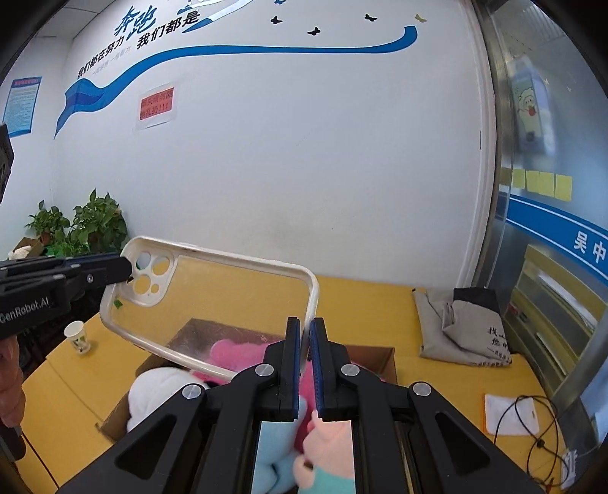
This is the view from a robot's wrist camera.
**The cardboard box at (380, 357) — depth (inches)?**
Roughly 17.5in from the viewpoint.

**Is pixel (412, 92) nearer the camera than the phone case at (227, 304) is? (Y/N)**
N

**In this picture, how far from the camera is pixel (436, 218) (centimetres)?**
About 73.0cm from the camera.

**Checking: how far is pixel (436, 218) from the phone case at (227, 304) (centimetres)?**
Best guess: 82.5cm.

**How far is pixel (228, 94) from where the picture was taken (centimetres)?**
It's about 69.2cm away.

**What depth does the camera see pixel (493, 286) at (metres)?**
Around 0.699m.

